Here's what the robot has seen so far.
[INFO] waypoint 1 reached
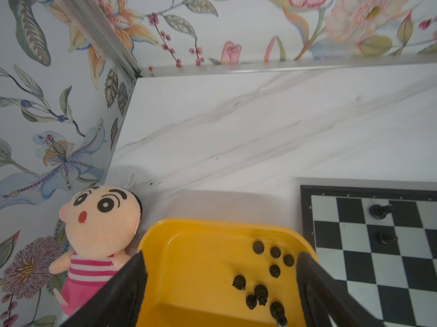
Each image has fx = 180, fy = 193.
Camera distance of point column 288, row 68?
about 41.1 centimeters
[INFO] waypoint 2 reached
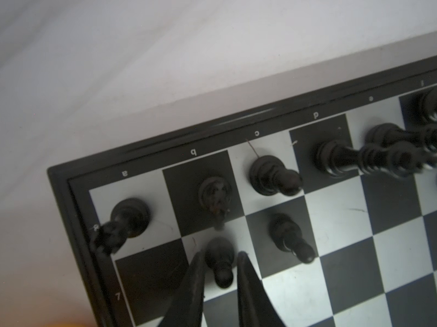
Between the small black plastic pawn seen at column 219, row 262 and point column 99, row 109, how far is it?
about 10.5 centimeters
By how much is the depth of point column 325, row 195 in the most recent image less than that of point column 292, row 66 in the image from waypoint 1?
31.3 centimeters
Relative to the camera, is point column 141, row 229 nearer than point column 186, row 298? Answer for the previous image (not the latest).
nope
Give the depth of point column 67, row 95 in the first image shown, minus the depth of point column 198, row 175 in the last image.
26.8 centimeters
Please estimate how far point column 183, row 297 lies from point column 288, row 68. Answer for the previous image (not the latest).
about 46.8 centimeters
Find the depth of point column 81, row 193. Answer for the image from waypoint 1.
about 29.5 centimeters
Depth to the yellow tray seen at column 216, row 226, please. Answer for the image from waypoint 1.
about 26.5 centimeters
